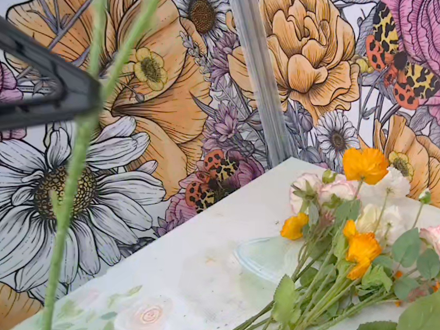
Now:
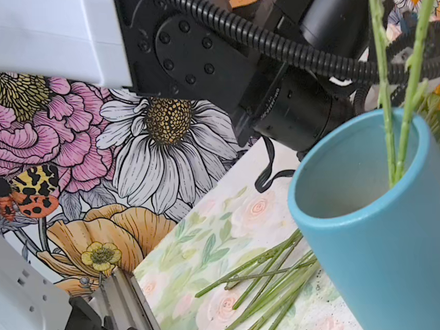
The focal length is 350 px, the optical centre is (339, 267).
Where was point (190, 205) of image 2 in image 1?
[66, 286]
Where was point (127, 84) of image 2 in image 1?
moved
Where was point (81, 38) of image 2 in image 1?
moved
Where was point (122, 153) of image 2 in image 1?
out of view
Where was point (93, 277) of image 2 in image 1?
out of view
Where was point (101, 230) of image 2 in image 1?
out of view
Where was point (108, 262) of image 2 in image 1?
out of view
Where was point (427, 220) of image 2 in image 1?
out of view
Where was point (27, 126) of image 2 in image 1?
out of view
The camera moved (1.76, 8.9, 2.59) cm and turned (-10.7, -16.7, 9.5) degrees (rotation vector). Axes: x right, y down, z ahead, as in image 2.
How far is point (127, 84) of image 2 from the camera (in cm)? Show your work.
Same point in image 1: it moved, so can't triangulate
Depth ≈ 22.1 cm
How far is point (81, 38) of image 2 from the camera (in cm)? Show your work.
Same point in image 1: it moved, so can't triangulate
Depth ≈ 20.4 cm
